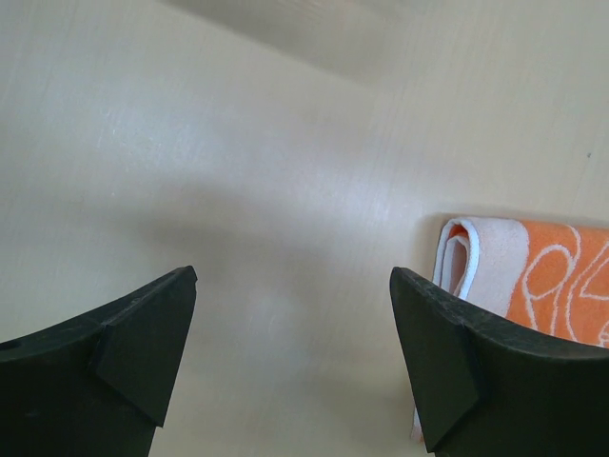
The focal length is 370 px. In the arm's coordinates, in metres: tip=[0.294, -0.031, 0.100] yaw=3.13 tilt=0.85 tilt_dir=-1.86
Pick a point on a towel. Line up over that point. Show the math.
Towel: at (536, 273)
Spot straight below the gripper: (255, 249)
Offset right in the picture ~ 0.197 m
Offset up in the picture ~ -0.025 m
Picture right, in the arm's axes = (cos(yaw), sin(yaw)) = (cos(3.13), sin(3.13)) = (-1.000, 0.012)
Picture up, in the arm's axes = (-sin(yaw), cos(yaw)) = (-0.012, -1.000)
Move = offset right * picture right + offset up * picture up = 0.197 * (-1.000, 0.012) + (-0.025) * (-0.012, -1.000) = (-0.197, 0.027) m
New position = tip + move = (0.294, -0.031) + (-0.197, 0.027) = (0.097, -0.004) m
Distance to move = sqrt((-0.197)**2 + 0.027**2) = 0.199 m
Already lined up (within 0.02 m)? 0.199 >= 0.02, so no
